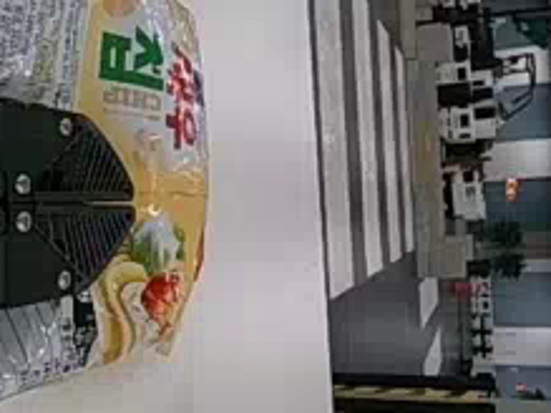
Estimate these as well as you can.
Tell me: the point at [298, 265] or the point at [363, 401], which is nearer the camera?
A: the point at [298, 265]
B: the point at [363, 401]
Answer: A
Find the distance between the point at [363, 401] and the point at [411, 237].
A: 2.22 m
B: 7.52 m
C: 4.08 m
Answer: C
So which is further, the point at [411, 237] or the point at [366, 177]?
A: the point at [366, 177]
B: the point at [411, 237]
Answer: B
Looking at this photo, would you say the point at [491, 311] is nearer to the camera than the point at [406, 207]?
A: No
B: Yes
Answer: A
